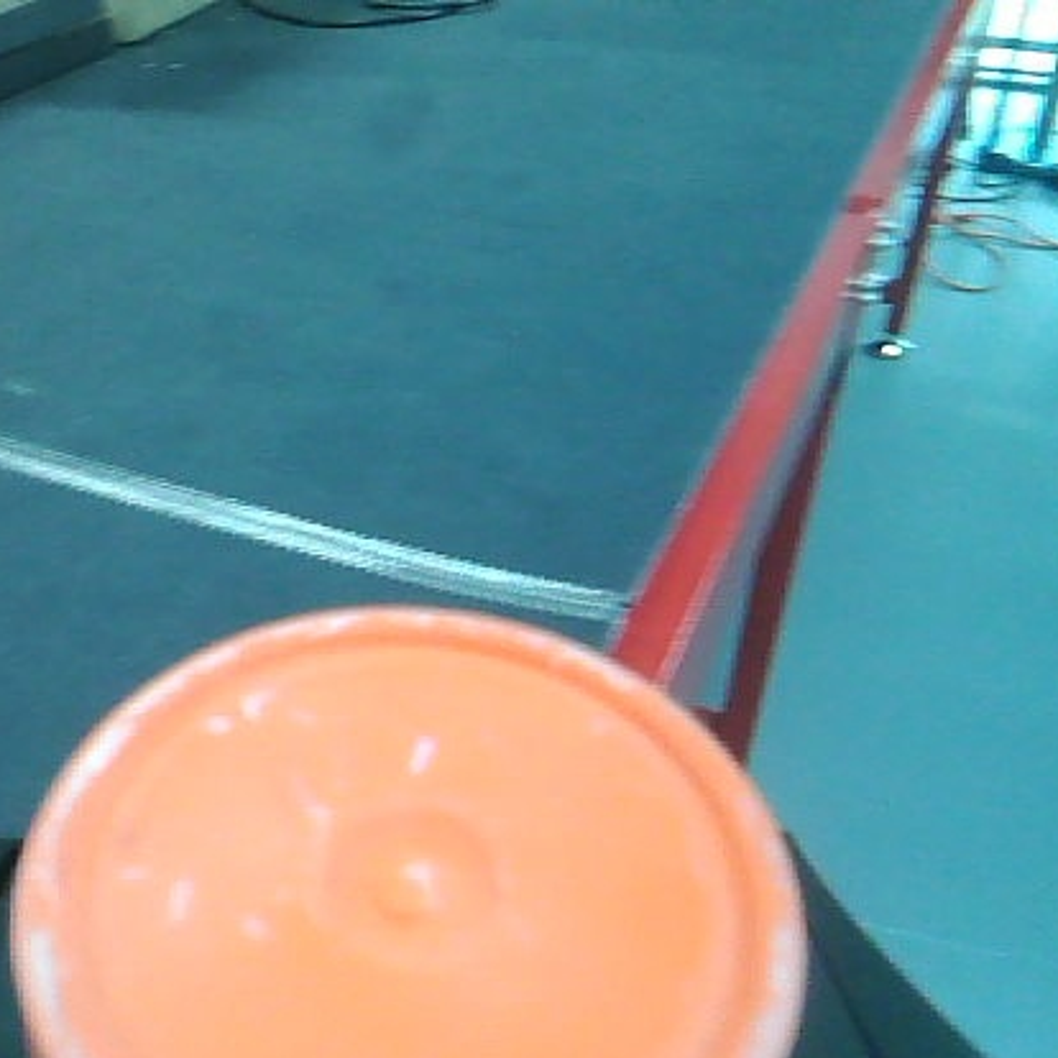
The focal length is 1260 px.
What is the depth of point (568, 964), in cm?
8.6
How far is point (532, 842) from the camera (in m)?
0.092
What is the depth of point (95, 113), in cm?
136.3
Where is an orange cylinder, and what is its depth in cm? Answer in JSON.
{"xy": [405, 895], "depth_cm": 8.9}
